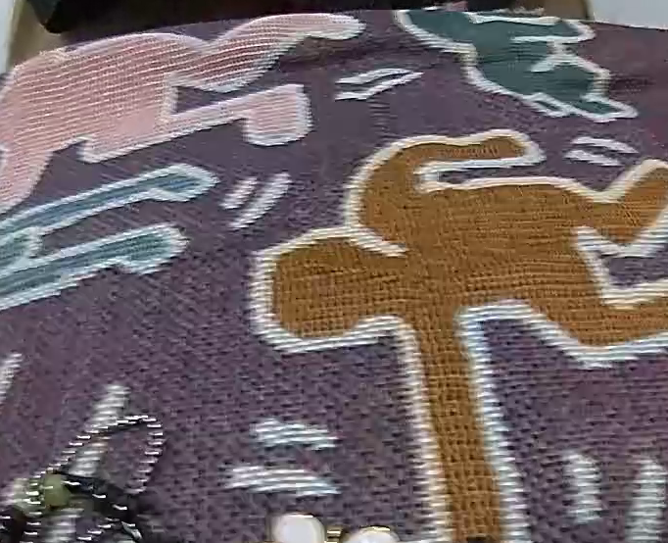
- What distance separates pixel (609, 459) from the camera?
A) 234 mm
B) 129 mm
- B
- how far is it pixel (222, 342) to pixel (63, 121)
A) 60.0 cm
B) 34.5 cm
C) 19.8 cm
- C
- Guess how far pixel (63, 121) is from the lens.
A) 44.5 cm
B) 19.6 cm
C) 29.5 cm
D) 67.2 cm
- C
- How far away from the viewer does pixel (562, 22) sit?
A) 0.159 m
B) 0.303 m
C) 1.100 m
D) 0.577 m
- B
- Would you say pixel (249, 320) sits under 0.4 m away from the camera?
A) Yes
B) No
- A
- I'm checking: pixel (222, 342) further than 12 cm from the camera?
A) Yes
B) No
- A
